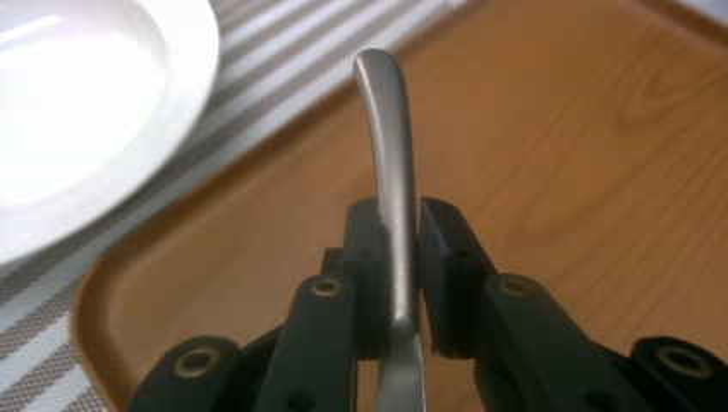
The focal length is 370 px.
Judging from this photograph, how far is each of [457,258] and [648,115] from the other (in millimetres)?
212

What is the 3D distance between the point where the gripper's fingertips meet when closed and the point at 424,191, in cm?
8.1

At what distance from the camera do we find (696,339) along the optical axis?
166mm

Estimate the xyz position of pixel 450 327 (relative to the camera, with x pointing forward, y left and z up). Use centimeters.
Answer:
(7.8, -1.8, -2.5)

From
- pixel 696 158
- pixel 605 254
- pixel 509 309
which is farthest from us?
pixel 696 158

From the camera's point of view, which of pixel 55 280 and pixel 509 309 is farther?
pixel 55 280

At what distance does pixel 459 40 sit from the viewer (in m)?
0.235

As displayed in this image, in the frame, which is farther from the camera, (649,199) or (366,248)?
(649,199)

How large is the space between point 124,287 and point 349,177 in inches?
4.50

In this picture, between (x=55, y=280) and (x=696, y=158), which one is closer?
(x=55, y=280)

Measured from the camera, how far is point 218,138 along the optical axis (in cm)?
20.3

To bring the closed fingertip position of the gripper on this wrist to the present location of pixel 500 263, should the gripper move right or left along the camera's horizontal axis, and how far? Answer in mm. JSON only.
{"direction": "right", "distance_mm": 55}

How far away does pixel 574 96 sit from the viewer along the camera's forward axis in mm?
220

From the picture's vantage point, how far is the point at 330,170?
0.193 metres

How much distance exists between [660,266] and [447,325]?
0.161 meters

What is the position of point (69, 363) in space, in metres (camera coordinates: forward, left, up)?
(0.154, 0.123, -0.065)

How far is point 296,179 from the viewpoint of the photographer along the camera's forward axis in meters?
0.190

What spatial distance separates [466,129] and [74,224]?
18.8 cm

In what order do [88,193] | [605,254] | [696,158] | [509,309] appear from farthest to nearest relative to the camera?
[696,158]
[605,254]
[88,193]
[509,309]

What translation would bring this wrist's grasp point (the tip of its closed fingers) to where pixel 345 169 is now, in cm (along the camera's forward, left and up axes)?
(8.0, 1.9, 2.7)

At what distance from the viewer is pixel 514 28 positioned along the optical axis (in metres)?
0.243

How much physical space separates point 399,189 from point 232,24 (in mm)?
204

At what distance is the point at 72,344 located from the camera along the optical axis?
0.476ft

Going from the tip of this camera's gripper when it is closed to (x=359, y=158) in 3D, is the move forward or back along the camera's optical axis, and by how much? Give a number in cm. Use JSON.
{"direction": "forward", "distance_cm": 8.3}

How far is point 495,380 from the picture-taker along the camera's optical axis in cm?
6.7

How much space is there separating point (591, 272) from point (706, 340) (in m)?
0.055

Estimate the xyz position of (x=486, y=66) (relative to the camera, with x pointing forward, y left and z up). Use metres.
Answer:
(0.227, -0.075, 0.086)
